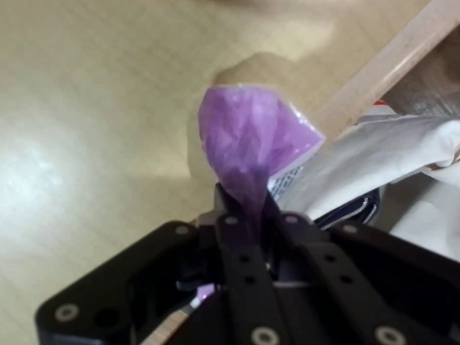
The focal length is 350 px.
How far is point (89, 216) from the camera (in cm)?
19.9
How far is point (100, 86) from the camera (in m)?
0.172
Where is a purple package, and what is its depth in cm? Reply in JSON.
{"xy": [242, 126], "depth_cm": 14.4}
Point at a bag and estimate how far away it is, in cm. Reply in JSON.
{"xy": [393, 145], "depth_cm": 28.4}
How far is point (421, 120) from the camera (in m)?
0.286
